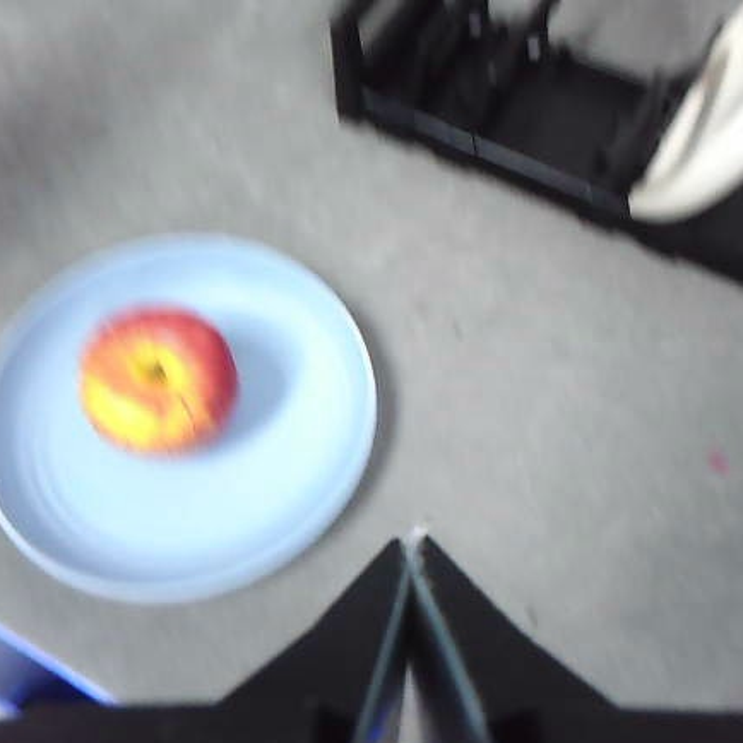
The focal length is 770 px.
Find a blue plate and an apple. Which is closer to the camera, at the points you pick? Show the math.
Blue plate: pixel (129, 526), depth ≈ 38.1 cm
Apple: pixel (158, 372), depth ≈ 33.9 cm
Compare the depths: 33.9 < 38.1
Closer: apple
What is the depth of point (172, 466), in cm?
39.7
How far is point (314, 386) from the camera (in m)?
0.42
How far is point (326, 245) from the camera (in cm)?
46.7
